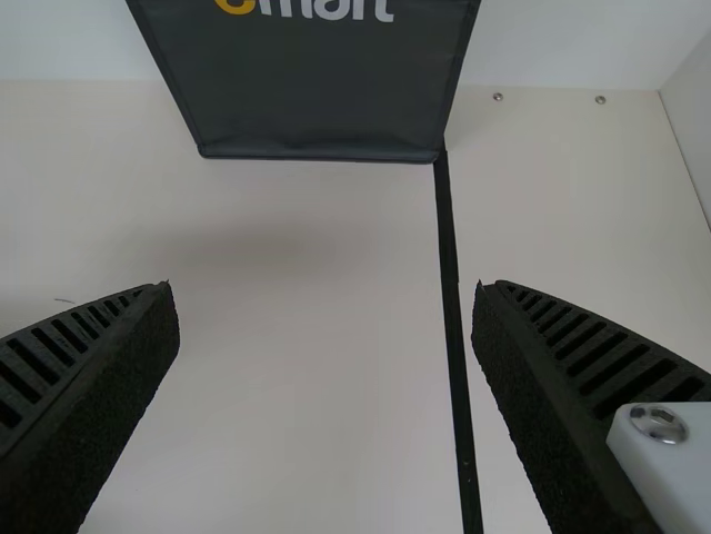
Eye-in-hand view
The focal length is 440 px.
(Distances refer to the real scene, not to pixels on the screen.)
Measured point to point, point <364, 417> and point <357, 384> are 3.2 cm apart.
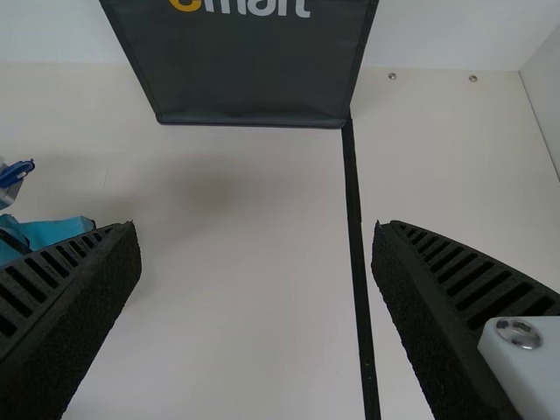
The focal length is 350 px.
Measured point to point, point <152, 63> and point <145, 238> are 22.8 cm apart.
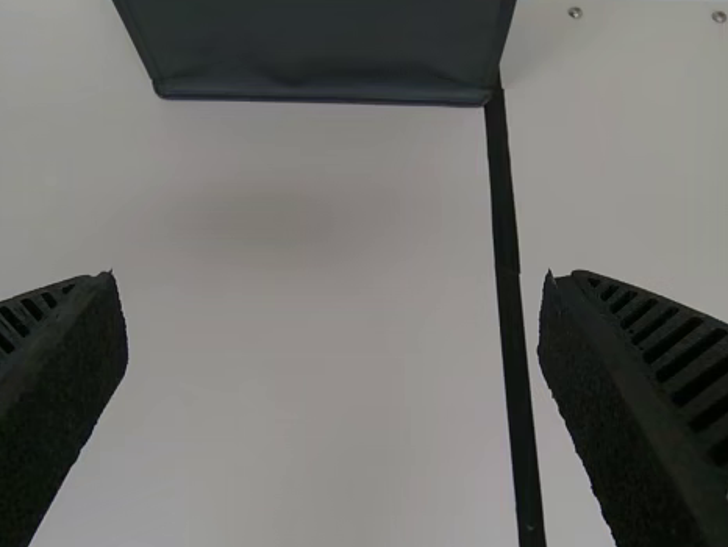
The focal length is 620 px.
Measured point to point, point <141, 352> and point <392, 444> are 19.2 cm apart.
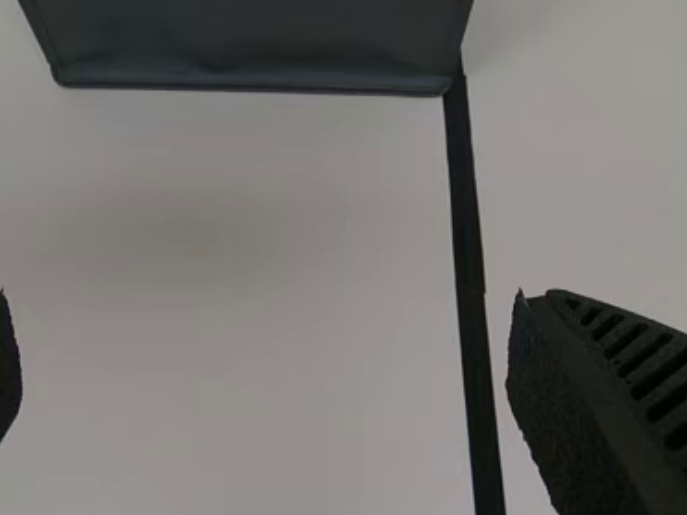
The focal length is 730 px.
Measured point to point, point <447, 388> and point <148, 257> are 21.2 cm apart.
